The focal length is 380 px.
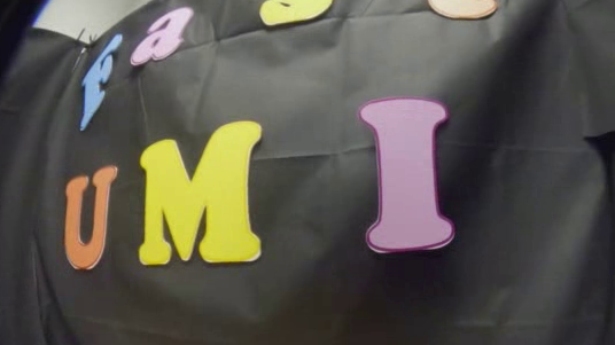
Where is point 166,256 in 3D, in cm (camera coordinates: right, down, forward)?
(-34.5, 19.9, 80.3)

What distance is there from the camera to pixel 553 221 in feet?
2.09

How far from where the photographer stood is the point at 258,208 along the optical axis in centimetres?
73.7

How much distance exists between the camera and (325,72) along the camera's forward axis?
2.627ft

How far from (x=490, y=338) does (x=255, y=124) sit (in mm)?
721

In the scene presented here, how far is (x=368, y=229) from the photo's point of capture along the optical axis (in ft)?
2.18

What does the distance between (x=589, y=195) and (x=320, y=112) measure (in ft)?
2.10

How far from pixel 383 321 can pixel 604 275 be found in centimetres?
54.4

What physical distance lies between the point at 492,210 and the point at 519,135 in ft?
0.68

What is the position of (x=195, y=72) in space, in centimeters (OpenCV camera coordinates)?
(-32.8, -33.0, 96.4)

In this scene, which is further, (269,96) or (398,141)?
(269,96)

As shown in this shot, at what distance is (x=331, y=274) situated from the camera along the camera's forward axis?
0.67 metres

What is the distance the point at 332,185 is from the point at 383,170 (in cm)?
10.4

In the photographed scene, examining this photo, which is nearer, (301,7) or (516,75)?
(516,75)

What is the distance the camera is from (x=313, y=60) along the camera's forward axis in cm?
82.5

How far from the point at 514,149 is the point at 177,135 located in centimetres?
80.5

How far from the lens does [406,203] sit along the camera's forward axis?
0.66 m

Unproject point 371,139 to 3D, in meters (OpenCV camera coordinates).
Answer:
(0.123, -0.076, 0.714)

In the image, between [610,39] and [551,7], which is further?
[551,7]

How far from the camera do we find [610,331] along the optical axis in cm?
54.5

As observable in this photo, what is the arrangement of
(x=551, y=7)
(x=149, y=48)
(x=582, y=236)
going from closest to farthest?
(x=582, y=236)
(x=551, y=7)
(x=149, y=48)

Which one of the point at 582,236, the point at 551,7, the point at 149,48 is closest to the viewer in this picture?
the point at 582,236

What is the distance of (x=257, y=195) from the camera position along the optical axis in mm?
744
